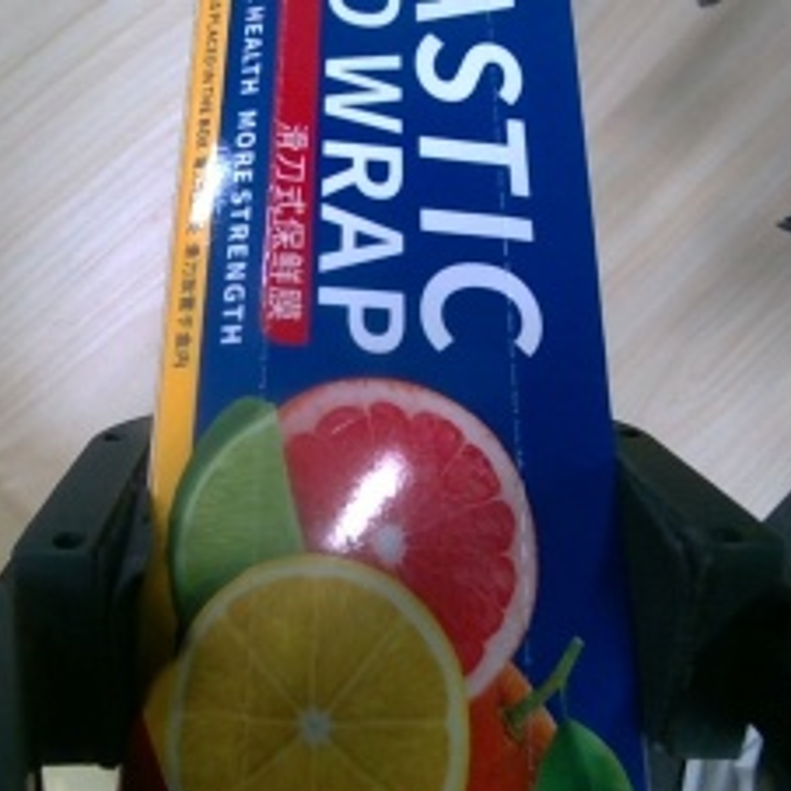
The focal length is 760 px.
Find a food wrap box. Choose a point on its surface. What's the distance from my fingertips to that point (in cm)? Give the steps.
Where the fingertips would meet: at (355, 470), depth ≈ 11.4 cm
Food wrap box: at (386, 617), depth ≈ 7.9 cm
Ahead = object depth − fingertip depth = 7.9 − 11.4 = -3.5 cm
Right of the fingertips ≈ 0.0 cm
Down from the fingertips ≈ 1.3 cm
Total distance = √(ahead² + right² + down²) = √((-3.5)² + 0.0² + 1.3²) = 3.7 cm
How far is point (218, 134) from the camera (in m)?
0.103
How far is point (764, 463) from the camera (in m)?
0.351
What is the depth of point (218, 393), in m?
0.089
